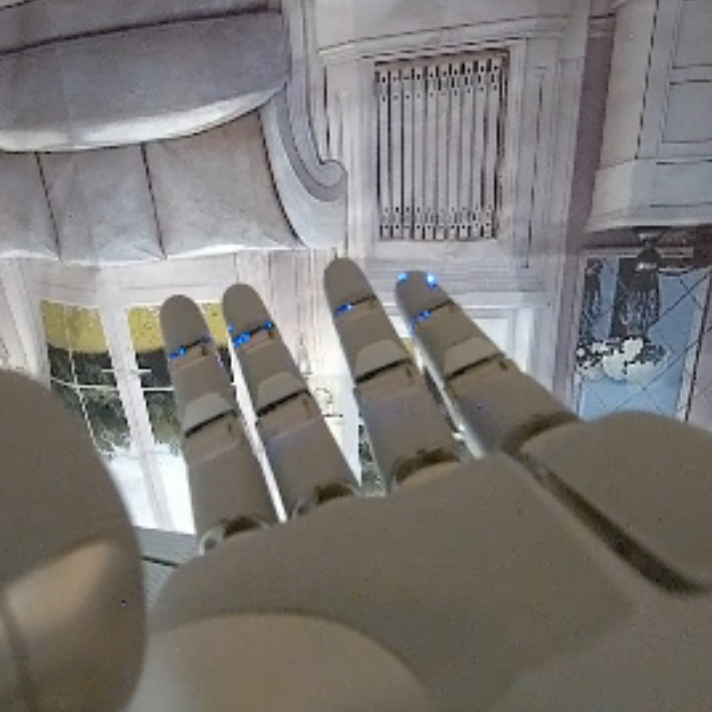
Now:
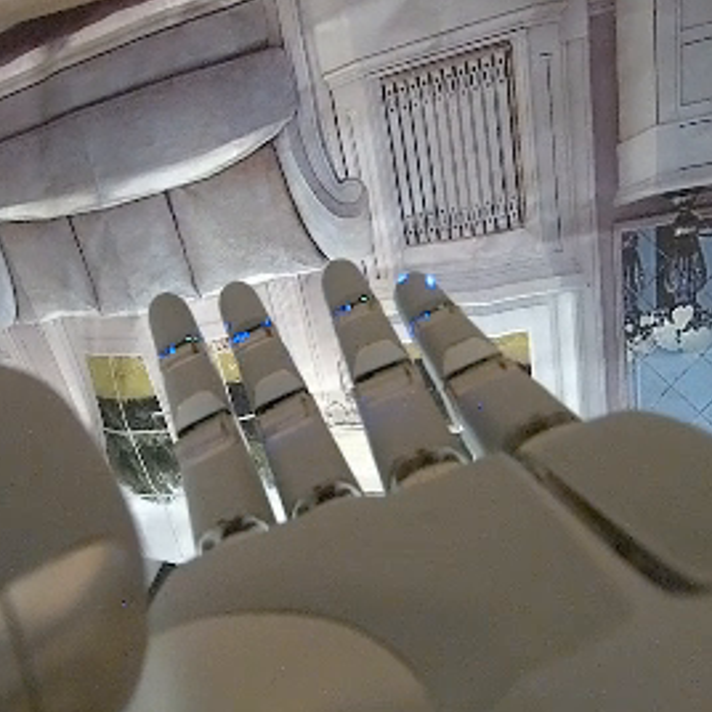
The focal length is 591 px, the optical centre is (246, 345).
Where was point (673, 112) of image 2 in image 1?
[653, 149]
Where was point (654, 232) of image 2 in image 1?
[618, 263]
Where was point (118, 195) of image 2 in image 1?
[91, 138]
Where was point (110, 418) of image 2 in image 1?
[58, 368]
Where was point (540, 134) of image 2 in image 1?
[524, 148]
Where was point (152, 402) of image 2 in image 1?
[104, 358]
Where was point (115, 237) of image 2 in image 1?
[83, 183]
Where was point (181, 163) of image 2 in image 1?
[162, 116]
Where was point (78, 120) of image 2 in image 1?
[57, 52]
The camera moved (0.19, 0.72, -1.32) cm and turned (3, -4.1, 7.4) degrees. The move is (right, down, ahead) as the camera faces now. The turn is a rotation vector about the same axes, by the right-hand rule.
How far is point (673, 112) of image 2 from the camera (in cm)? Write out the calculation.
In image 1: (653, 149)
Lens distortion: small, but non-square pixels can throw off triangulation
Estimated depth ≈ 59.5 cm
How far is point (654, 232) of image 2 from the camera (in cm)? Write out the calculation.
In image 1: (618, 263)
Lens distortion: small, but non-square pixels can throw off triangulation
Estimated depth ≈ 64.1 cm
